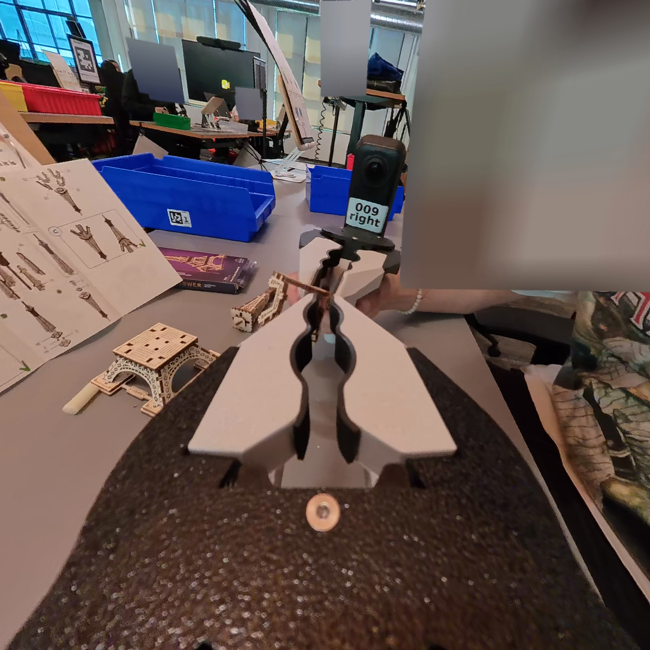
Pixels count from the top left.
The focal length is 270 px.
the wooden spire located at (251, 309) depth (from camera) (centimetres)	32.7
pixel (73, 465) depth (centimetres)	18.9
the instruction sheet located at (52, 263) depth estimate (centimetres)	26.8
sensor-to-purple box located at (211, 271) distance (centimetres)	39.7
